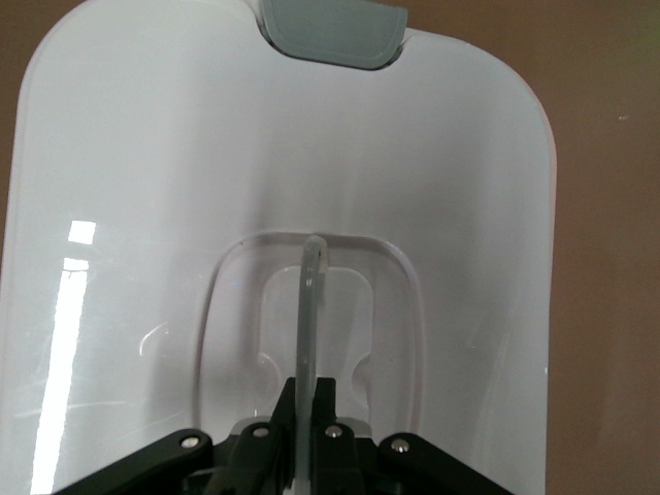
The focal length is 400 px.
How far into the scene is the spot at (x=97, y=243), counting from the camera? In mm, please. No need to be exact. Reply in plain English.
Roughly 192 mm.
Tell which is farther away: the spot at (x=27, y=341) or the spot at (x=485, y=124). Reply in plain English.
the spot at (x=485, y=124)
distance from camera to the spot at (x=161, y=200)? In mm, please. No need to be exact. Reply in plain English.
Roughly 204 mm.
